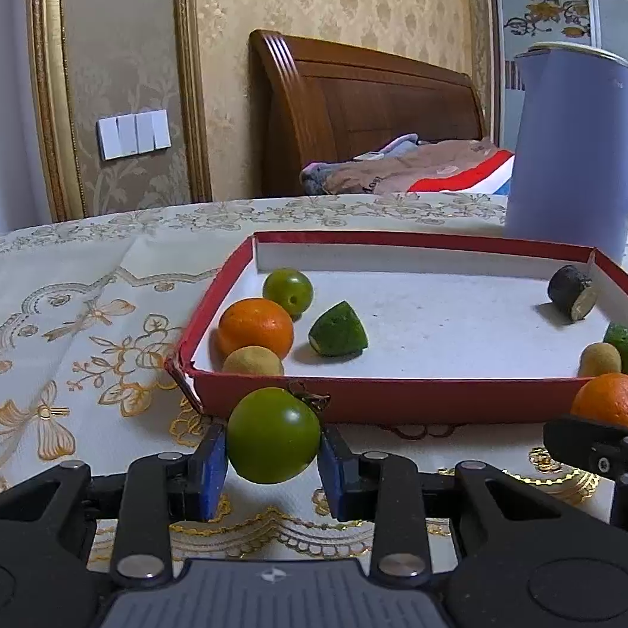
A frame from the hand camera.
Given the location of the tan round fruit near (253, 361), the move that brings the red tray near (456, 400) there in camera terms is 0.094 m left, 0.017 m up and 0.027 m forward.
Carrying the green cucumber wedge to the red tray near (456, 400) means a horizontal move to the right in the frame.
